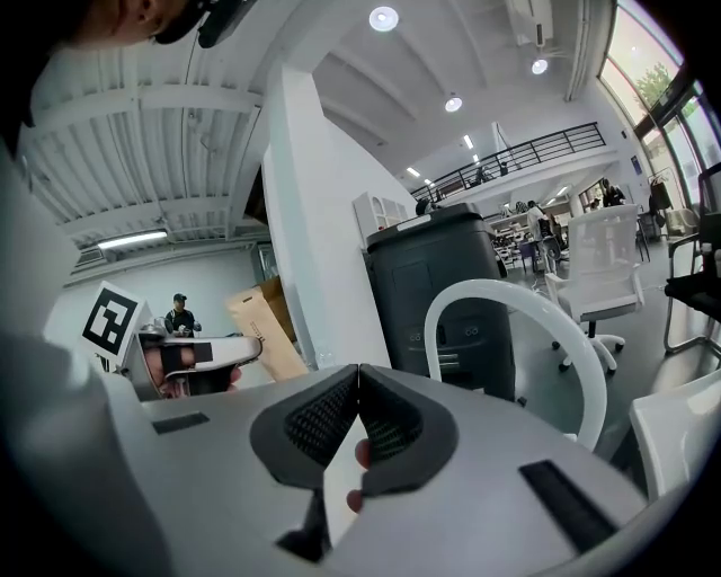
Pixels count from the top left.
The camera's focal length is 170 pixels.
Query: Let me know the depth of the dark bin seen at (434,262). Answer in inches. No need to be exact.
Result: about 24 in
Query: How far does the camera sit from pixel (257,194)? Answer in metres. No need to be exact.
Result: about 2.08 m
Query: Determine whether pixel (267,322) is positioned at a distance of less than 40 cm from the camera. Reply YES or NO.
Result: YES
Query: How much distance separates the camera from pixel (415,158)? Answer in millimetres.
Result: about 4981 mm
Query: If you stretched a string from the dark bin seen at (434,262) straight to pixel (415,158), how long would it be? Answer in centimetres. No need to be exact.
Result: about 633 cm
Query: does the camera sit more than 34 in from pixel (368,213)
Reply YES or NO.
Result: YES
